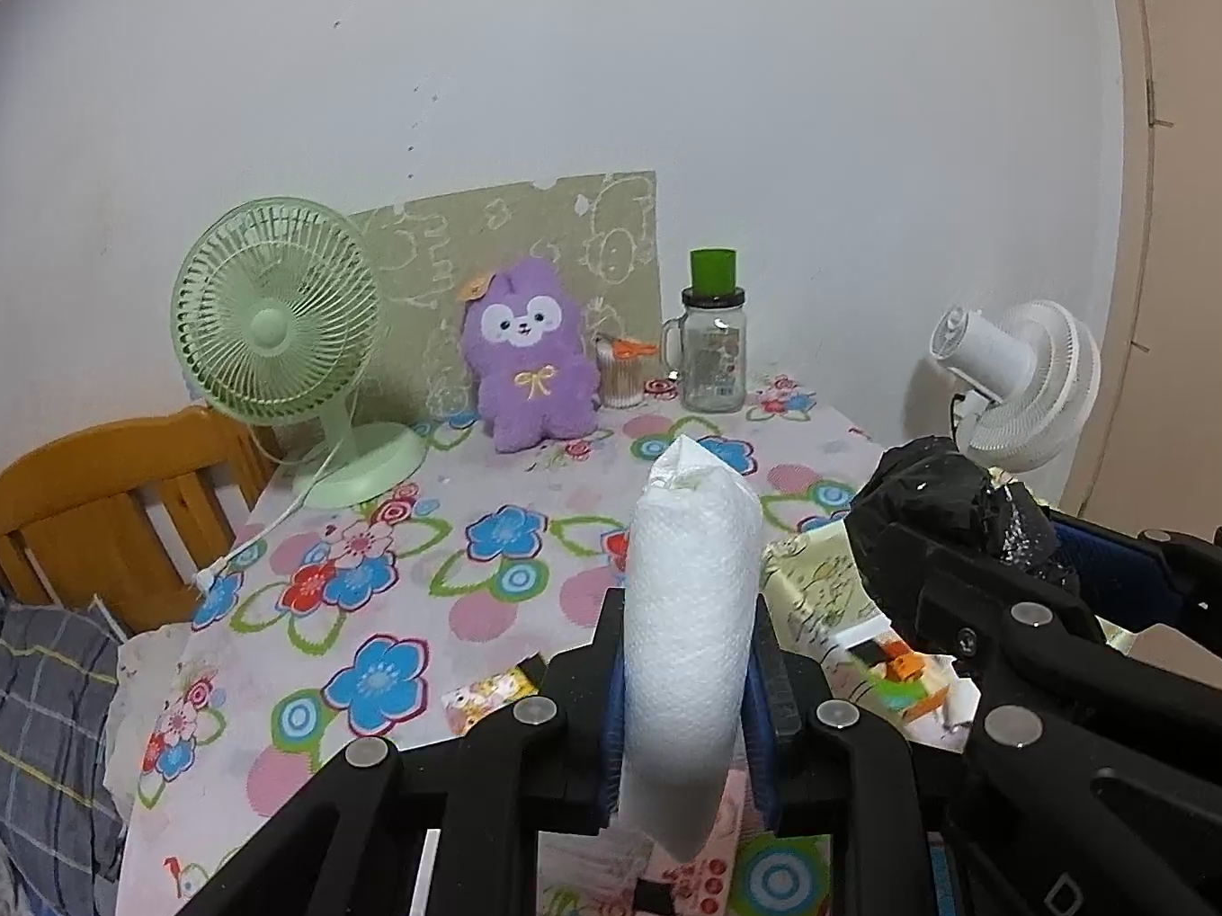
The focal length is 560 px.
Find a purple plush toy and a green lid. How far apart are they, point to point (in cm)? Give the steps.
Purple plush toy: at (530, 357), depth ≈ 57.3 cm
Green lid: at (713, 272), depth ≈ 57.8 cm
Offset across the image ≈ 21.8 cm
Depth offset = 57.8 - 57.3 = 0.5 cm
Straight-line distance = √(offset across the image² + depth offset²) = √(21.8² + 0.5²) = 21.8 cm
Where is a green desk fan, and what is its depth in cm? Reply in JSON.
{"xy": [287, 339], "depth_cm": 38.0}
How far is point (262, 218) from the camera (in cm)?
33.3
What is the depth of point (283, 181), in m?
0.476
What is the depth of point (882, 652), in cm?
28.9
